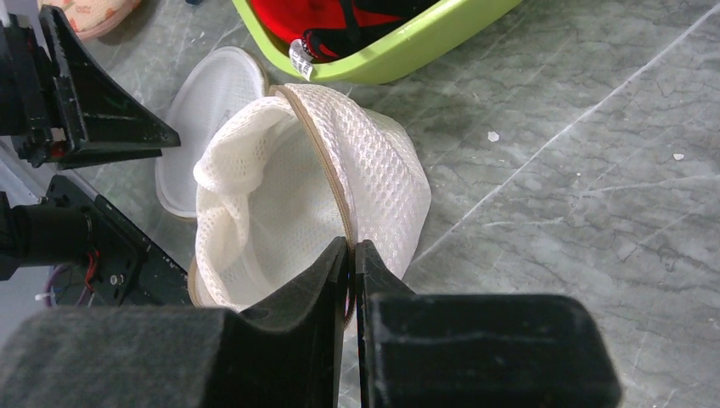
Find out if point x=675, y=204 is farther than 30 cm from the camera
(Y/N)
N

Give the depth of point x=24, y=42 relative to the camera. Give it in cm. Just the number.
24.6

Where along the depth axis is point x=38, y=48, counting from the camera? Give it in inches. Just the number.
10.1

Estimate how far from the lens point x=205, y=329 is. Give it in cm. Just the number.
3.3

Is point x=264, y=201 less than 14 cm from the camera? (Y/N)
N

